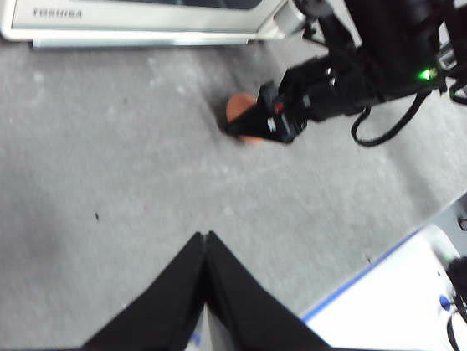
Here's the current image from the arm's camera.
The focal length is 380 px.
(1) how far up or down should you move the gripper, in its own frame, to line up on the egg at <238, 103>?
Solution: Down 3.1 centimetres.
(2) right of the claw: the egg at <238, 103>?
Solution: Yes.
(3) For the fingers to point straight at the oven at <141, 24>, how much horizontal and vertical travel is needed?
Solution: Left 6.4 centimetres, then up 5.5 centimetres.
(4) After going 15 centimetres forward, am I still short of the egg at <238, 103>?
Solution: Yes.
